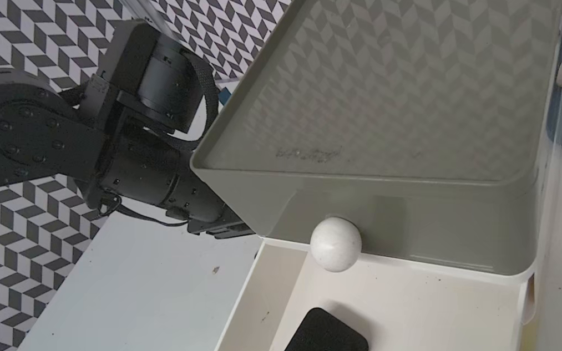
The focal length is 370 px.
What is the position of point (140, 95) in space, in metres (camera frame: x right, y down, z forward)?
(-0.101, -0.054, 0.311)

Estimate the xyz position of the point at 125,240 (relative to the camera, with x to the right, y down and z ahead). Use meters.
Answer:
(-0.244, 0.103, 0.640)

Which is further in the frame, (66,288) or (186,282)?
(66,288)

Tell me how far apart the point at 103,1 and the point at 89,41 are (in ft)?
0.252

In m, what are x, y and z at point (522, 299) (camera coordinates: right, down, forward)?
(0.124, 0.058, 0.168)

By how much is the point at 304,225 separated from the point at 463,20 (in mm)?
140

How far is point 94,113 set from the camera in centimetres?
29.9

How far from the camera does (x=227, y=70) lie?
821 millimetres

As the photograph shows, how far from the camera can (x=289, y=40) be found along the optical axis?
11.21 inches

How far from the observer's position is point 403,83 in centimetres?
19.5

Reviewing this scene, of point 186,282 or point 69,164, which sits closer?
point 69,164

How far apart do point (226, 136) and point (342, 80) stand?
0.266ft

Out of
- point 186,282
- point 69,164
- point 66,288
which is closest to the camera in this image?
point 69,164

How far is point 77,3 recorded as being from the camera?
760 mm

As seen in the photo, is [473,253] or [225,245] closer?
[473,253]

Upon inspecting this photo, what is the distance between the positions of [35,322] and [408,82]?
2.430 ft

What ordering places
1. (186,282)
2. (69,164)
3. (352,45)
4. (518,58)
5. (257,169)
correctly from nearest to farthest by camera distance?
(518,58) < (257,169) < (352,45) < (69,164) < (186,282)

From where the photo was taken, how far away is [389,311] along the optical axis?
0.259m

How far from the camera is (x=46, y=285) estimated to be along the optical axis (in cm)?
69.7

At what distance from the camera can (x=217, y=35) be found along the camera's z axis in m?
0.767

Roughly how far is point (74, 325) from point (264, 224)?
1.493 ft

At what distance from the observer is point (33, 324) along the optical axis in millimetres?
680

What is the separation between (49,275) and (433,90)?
73.1cm
